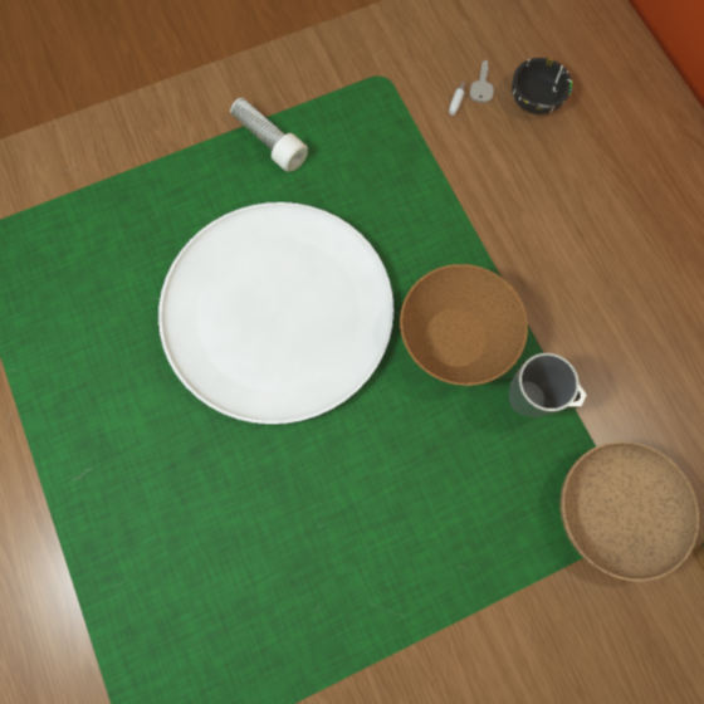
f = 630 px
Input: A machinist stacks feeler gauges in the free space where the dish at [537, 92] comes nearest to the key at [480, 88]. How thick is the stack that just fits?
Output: 0.019 meters
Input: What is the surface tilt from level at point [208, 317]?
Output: 0°
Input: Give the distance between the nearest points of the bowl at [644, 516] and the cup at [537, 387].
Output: 0.043 meters
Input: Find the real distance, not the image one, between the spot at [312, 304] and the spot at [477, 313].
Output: 0.151 meters
